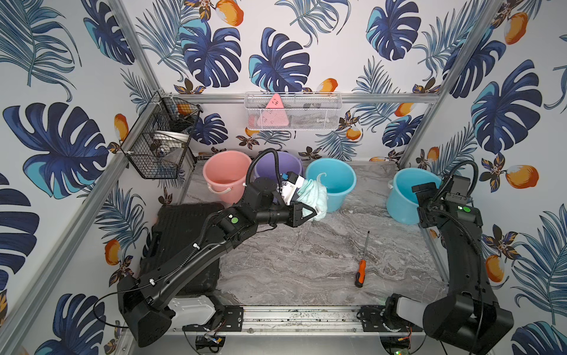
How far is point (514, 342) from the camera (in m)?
0.64
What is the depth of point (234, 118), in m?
1.05
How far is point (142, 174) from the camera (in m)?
0.79
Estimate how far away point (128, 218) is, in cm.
78.0
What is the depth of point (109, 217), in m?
0.69
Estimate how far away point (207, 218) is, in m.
0.49
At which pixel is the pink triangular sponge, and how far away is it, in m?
(274, 114), 0.924 m
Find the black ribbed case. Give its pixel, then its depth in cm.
(174, 227), 89.6 cm
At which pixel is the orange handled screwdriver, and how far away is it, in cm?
(359, 280), 81.9 cm
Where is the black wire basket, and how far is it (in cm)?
(157, 147), 85.0 cm
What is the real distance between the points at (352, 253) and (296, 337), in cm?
37.7
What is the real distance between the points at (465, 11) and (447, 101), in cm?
31.5
